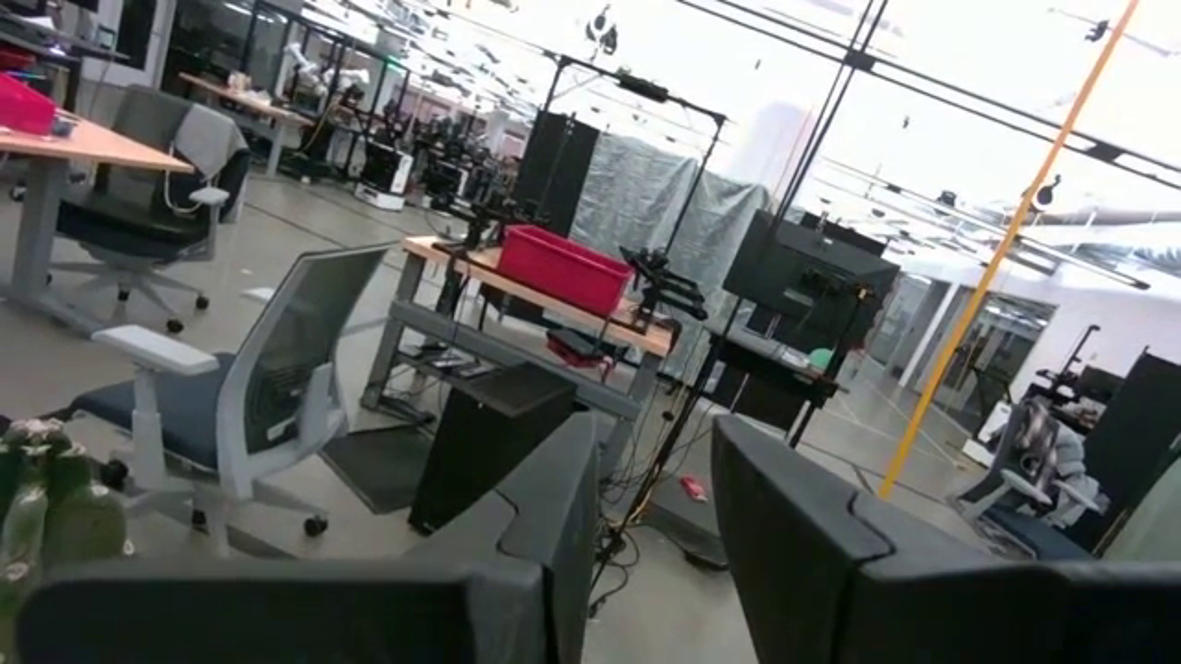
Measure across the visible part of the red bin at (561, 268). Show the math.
Real size ≈ 54.7 cm
Edge pixels: (503, 244), (620, 294)
Apparent size = √((620 − 503)² + (294 − 244)²) = 127 px
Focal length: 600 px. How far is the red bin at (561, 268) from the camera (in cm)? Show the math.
Depth = focal length × real size ÷ apparent size = 600 × 54.7 ÷ 127 = 258.4 cm
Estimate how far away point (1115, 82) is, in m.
3.318
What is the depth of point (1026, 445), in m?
3.440
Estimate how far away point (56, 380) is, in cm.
211.1
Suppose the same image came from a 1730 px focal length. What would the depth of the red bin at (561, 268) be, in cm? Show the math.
Depth = focal length × real size ÷ apparent size = 1730 × 54.7 ÷ 127 = 745.1 cm
